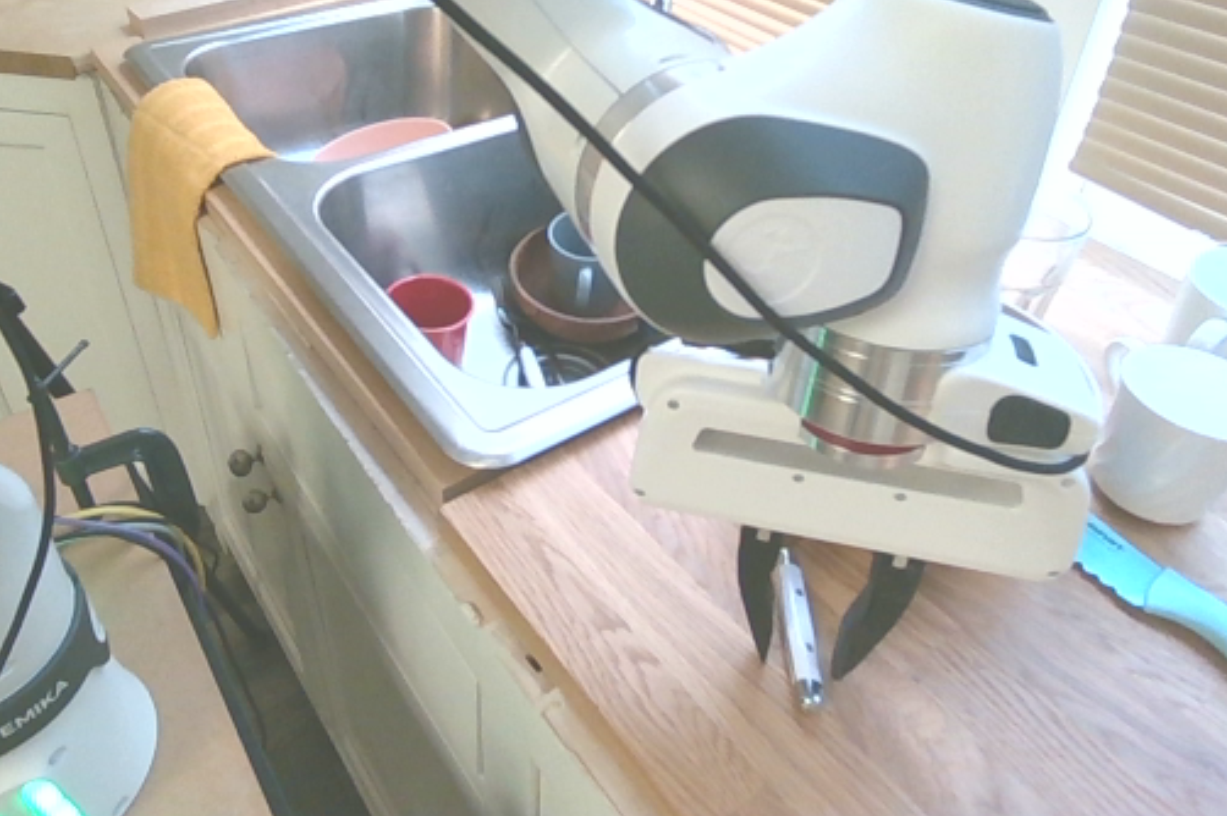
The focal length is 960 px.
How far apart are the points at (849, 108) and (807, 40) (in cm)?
2.9
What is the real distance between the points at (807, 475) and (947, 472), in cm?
5.8
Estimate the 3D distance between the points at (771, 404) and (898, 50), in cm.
16.7
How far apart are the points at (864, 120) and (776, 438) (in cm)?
16.7
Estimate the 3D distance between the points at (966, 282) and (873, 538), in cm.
14.2
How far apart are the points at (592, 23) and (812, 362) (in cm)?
16.6
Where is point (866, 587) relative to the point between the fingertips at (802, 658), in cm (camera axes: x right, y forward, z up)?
2.0, -3.5, 4.8
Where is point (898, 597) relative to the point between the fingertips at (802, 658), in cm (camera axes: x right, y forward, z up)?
3.1, -4.8, 4.8
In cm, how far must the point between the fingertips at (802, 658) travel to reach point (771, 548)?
8.3
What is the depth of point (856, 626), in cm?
48.2
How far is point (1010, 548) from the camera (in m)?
0.42
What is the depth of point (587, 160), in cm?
35.2
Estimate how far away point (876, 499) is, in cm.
43.0
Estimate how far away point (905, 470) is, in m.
0.42
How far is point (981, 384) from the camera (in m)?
0.37
